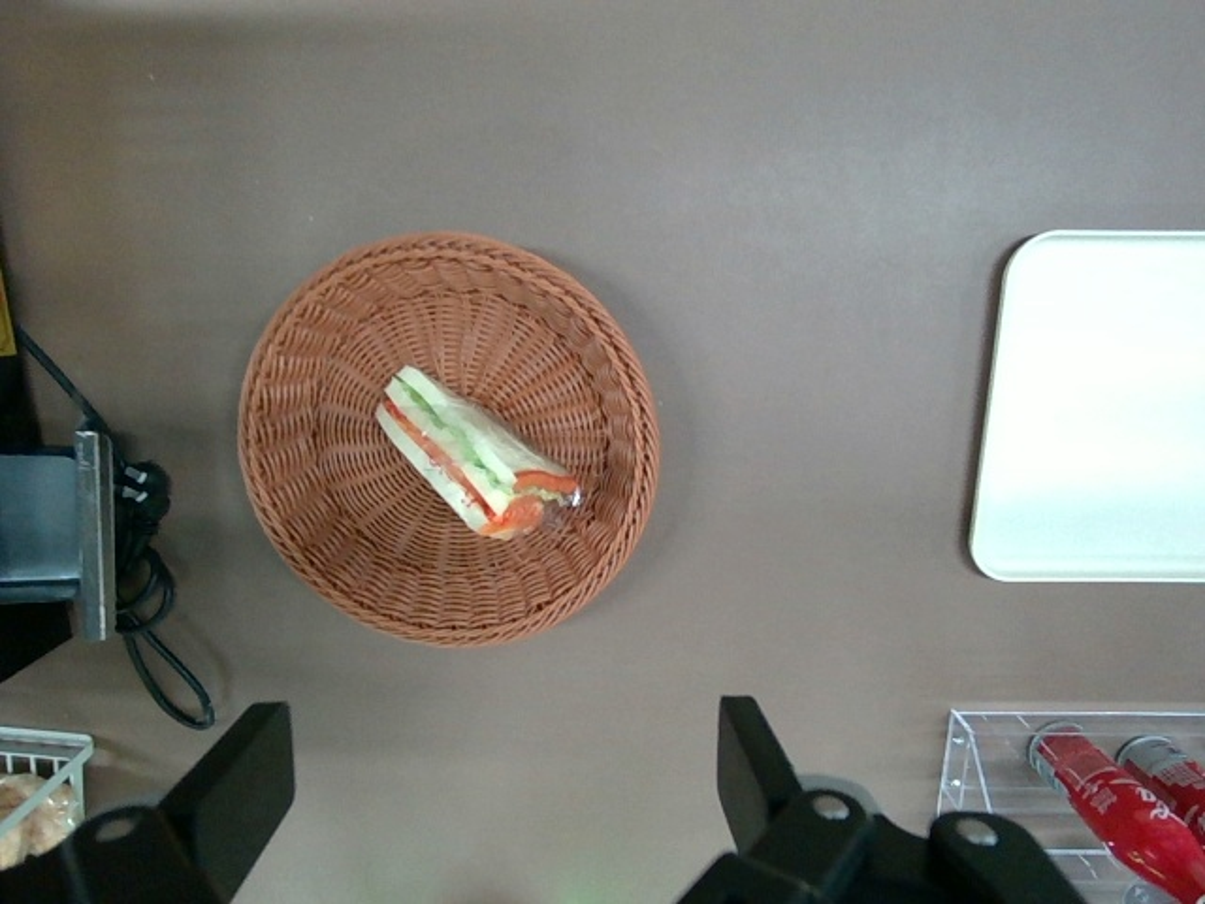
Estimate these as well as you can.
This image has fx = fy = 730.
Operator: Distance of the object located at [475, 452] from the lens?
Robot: around 48.6cm
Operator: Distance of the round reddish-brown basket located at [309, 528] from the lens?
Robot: around 54.5cm
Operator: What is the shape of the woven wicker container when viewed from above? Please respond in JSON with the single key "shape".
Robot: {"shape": "round"}
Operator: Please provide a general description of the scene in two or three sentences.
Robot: A wrapped sandwich lies in a woven basket on a plain grey-brown surface, with a white tray to the right. Red drink containers rest in a clear holder at the lower right, while a coiled black cable and a metal object are visible at the left. The black fingers of a gripper extend into the view from the bottom.
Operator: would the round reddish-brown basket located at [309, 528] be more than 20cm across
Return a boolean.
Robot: true
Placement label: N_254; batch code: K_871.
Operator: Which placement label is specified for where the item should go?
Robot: N_254
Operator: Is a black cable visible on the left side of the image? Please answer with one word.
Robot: Yes
